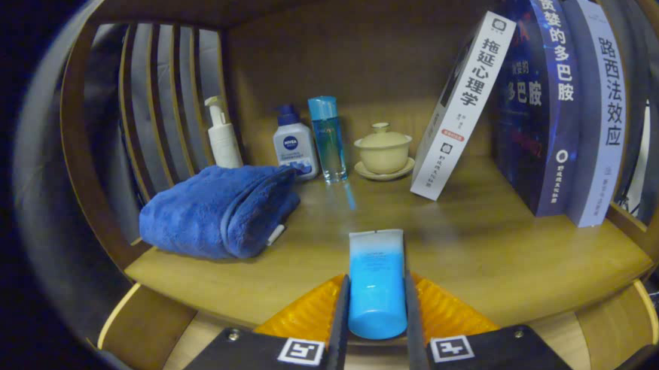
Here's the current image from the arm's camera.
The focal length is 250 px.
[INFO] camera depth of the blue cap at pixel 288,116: 37.4 cm
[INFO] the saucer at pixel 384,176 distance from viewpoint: 33.3 cm
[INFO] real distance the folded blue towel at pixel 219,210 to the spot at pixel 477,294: 22.3 cm
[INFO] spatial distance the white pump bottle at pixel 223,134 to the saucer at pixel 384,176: 27.2 cm
